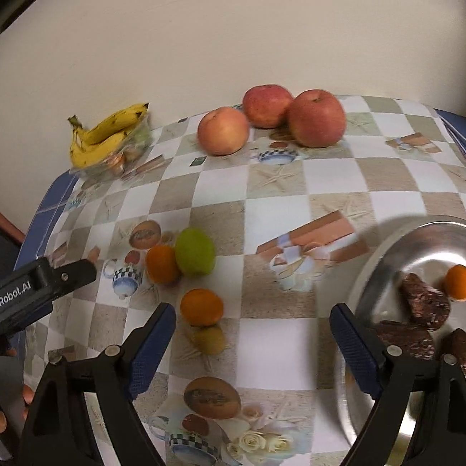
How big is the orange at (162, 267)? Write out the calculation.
Physical span ≈ 3.9 cm
Opposite edges: (155, 245), (167, 284)
Span in the image = sqrt((167 - 155)^2 + (284 - 245)^2) = 41 px
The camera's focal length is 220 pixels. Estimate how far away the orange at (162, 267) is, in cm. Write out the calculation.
Depth = focal length * physical span / span in the image = 220 * 3.9 / 41 = 20.9 cm
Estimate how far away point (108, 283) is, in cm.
23.7
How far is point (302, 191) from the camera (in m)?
0.223
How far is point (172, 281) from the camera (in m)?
0.218
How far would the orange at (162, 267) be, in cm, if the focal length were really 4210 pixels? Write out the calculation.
Depth = focal length * physical span / span in the image = 4210 * 3.9 / 41 = 400.5 cm
